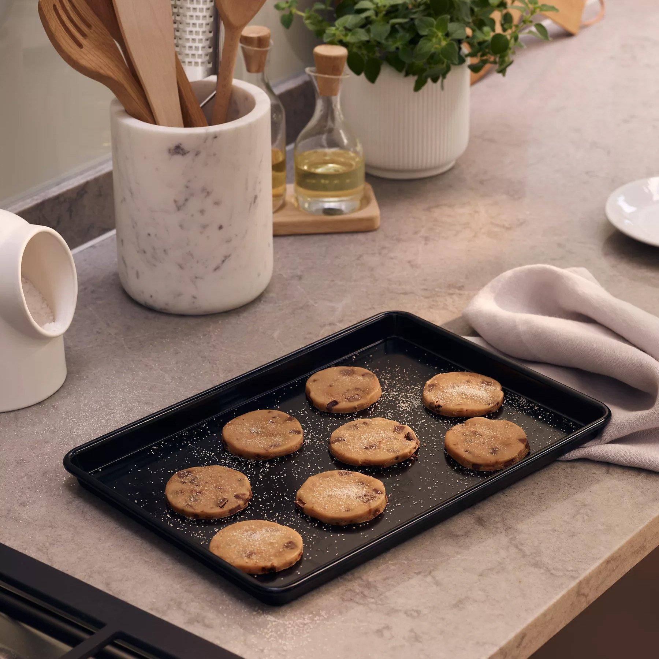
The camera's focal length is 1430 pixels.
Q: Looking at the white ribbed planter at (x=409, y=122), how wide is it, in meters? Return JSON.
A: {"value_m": 0.140}
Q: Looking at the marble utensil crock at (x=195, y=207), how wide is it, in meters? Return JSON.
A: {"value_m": 0.139}
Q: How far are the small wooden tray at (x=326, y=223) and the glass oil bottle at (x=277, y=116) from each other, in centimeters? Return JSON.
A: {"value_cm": 12.3}
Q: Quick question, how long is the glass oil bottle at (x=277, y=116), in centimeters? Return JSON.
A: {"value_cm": 18.7}
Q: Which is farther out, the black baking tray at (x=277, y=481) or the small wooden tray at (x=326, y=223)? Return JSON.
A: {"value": "small wooden tray"}
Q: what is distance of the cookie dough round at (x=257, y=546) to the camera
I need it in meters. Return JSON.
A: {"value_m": 1.048}
